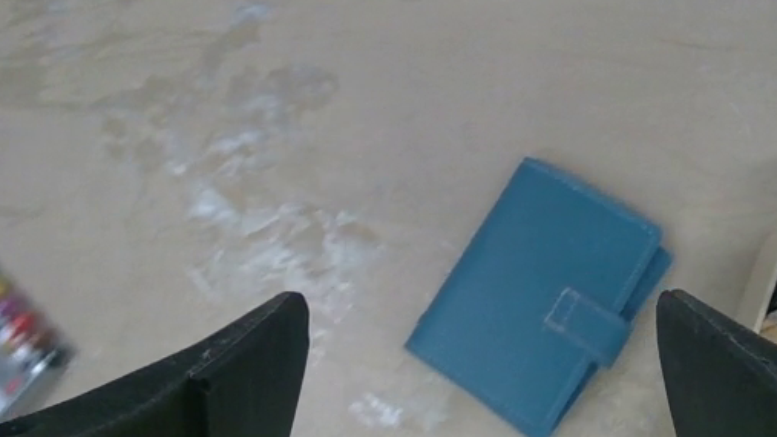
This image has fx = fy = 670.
- Compute the distance along the gripper's forward axis from the finger tips to the small teal-blue bifold wallet.
- 9.0 centimetres
- My fingers vs the small teal-blue bifold wallet: how far apart, left to right?
- 3.4 centimetres to the right
